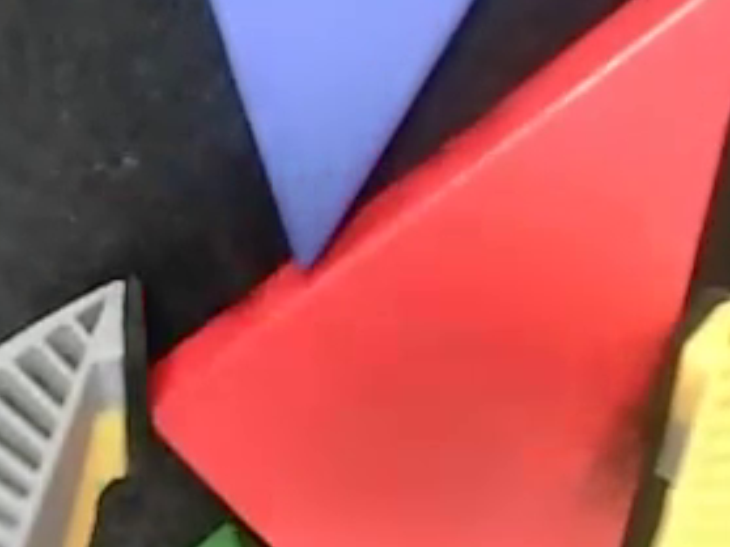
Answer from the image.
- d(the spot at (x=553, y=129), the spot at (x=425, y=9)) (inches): 0.6
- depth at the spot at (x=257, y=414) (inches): 4.4
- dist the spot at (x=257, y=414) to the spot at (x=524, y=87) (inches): 1.5
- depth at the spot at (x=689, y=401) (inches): 4.5
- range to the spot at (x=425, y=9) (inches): 4.1
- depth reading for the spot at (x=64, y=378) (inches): 4.1
